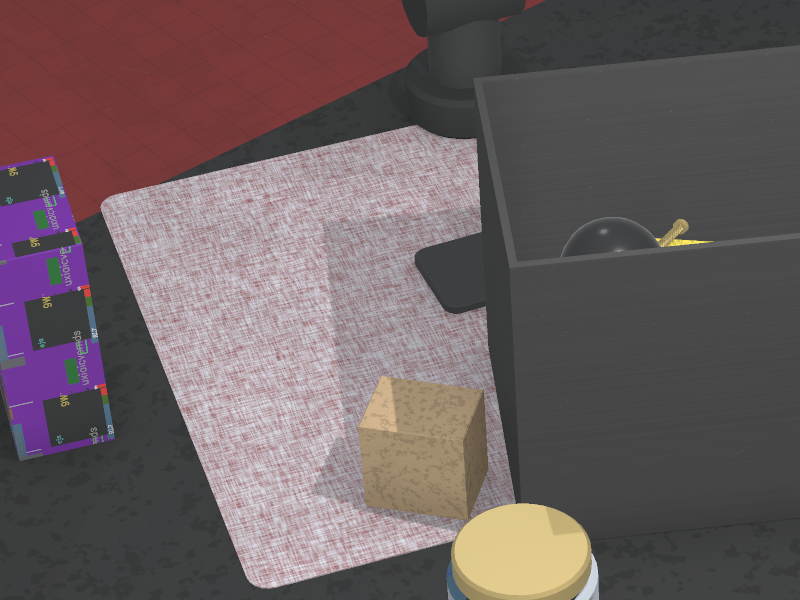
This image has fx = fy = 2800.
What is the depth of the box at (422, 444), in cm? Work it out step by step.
True size ~ 8.3 cm
Edges: (414, 512), (431, 383)
Size in pixels = sqrt((431 - 414)**2 + (512 - 383)**2) = 130 px
Distance from the camera = focal length * true size / size in pixels = 2800 * 8.3 / 130 = 178.8 cm
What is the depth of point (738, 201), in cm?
184.4
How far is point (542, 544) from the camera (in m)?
1.578
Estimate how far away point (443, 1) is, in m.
2.032
